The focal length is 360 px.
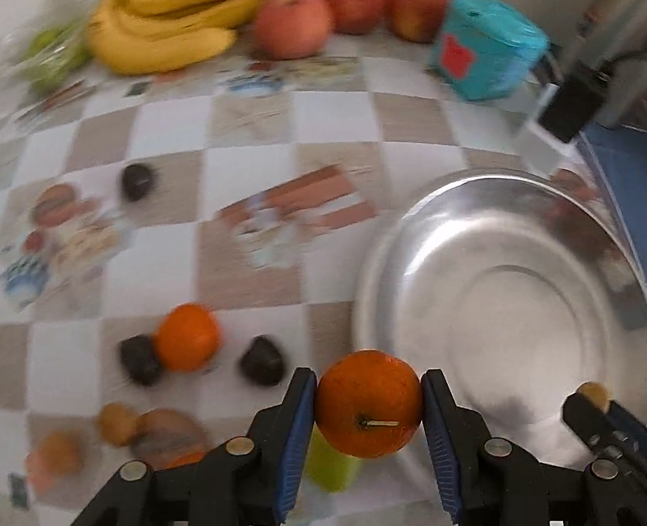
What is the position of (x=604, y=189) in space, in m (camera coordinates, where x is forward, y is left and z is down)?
(0.276, -0.274, -0.078)

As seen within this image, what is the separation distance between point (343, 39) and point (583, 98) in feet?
0.79

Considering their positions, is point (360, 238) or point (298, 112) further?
point (298, 112)

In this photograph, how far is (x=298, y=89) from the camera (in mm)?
283

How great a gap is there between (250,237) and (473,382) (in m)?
0.16

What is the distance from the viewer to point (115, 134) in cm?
25.5

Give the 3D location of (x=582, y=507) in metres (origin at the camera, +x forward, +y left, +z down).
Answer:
(0.052, -0.056, 0.055)

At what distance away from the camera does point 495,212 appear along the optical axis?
0.24 meters

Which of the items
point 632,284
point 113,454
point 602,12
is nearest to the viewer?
point 113,454

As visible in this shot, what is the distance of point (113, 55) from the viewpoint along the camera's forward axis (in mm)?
265

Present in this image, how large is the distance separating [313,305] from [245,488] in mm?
145

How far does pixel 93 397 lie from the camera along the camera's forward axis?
17.7 cm

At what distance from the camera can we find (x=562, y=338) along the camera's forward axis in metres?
0.21

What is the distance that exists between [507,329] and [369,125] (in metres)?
0.18

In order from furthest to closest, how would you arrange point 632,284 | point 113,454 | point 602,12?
1. point 602,12
2. point 632,284
3. point 113,454

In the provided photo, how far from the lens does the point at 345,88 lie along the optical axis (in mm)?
289

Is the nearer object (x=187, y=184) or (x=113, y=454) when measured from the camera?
(x=113, y=454)

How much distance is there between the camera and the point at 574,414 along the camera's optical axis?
0.13 m

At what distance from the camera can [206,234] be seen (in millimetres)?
225

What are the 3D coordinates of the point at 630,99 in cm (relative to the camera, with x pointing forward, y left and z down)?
(29.0, -36.3, -21.0)

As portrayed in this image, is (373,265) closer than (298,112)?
Yes

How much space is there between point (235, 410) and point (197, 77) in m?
0.28
